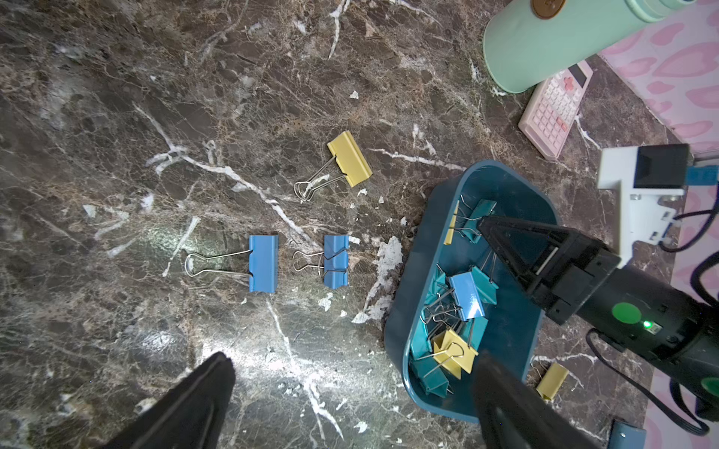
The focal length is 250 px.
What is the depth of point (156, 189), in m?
0.220
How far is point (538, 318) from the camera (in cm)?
28.5
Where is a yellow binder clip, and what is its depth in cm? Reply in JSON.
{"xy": [343, 147], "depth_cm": 26.0}
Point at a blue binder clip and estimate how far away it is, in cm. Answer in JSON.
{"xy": [333, 262], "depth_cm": 25.1}
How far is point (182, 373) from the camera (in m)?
0.227
